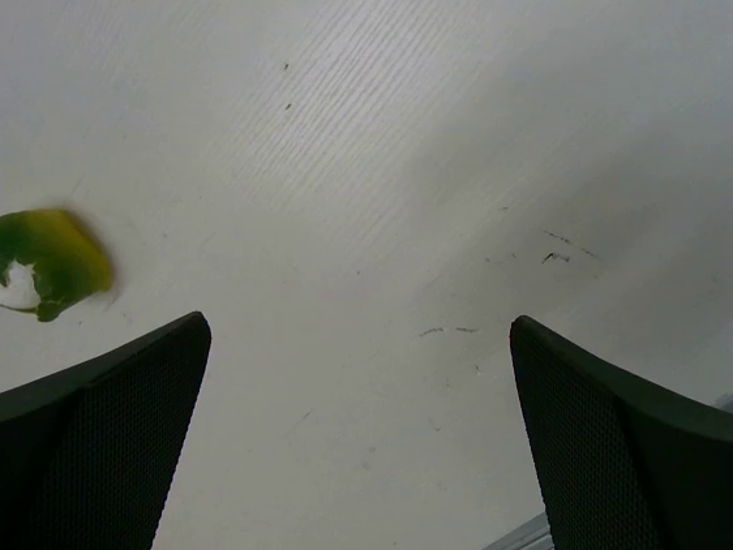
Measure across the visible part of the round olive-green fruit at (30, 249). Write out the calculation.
True span ≈ 7.3 cm
Endpoints: (12, 213), (62, 311)
Span in the image = √((62 − 12)² + (311 − 213)²) = 110 px
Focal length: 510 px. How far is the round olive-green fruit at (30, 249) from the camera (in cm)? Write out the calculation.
Depth = focal length × true span / span in the image = 510 × 7.3 / 110 = 33.8 cm
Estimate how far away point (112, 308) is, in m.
0.377
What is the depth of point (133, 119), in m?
0.326
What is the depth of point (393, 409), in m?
0.343
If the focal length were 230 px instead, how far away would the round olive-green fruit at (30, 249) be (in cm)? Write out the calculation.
Depth = focal length × true span / span in the image = 230 × 7.3 / 110 = 15.3 cm
